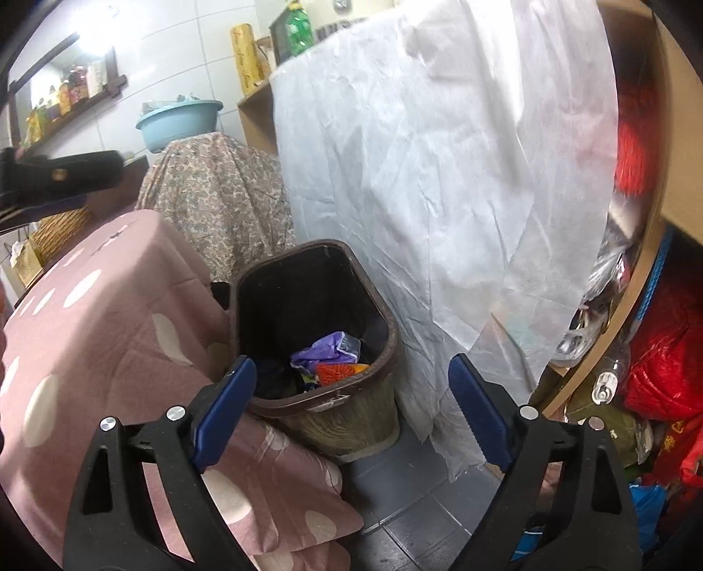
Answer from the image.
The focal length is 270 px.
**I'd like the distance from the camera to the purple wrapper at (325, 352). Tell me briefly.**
52.6 centimetres or so.

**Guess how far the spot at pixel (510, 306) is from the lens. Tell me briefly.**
Roughly 21.8 centimetres.

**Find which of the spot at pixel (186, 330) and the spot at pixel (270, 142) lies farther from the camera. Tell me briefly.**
The spot at pixel (270, 142) is more distant.

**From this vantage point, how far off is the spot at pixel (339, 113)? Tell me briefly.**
35.4 centimetres.

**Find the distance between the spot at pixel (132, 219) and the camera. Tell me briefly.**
Close to 38.1 centimetres.

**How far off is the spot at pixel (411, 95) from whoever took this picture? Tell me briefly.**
23.7 centimetres, roughly.

